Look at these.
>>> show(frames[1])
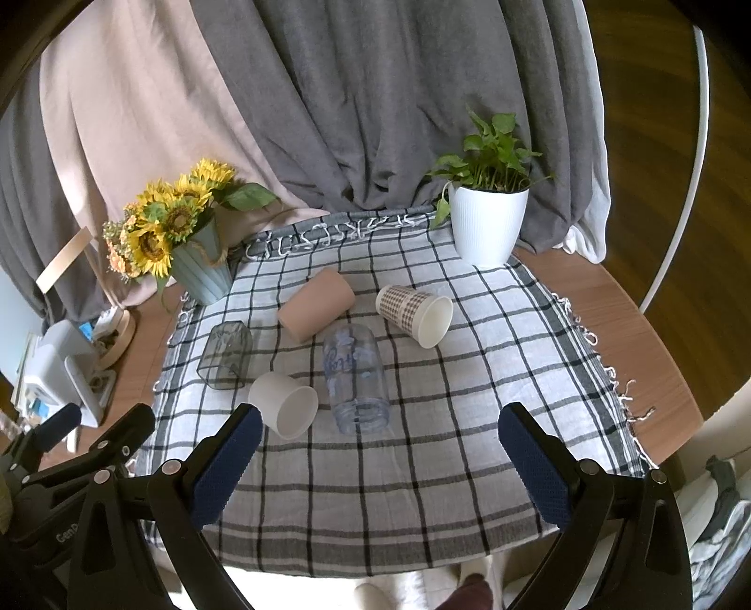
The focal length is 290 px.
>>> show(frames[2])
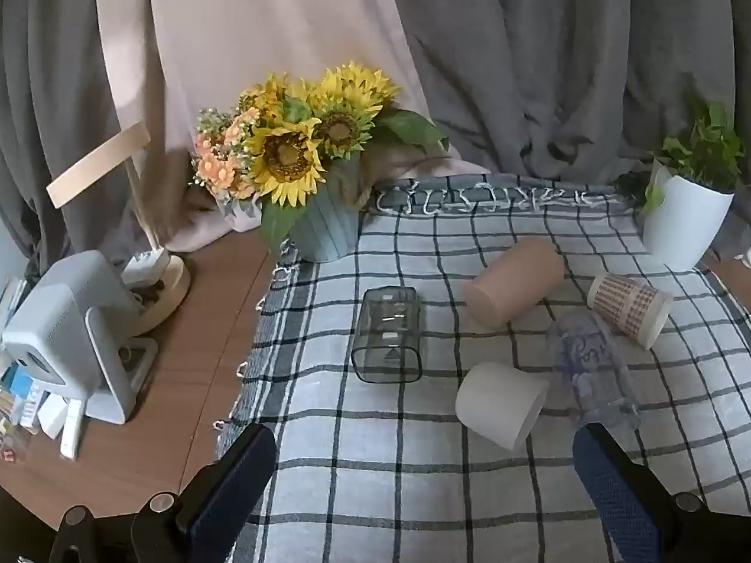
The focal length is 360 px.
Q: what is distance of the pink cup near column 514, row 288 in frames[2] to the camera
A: 39.0 cm
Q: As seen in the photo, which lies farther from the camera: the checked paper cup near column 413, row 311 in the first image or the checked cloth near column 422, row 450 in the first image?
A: the checked paper cup
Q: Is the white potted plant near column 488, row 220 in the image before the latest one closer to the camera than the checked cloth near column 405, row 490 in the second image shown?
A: no
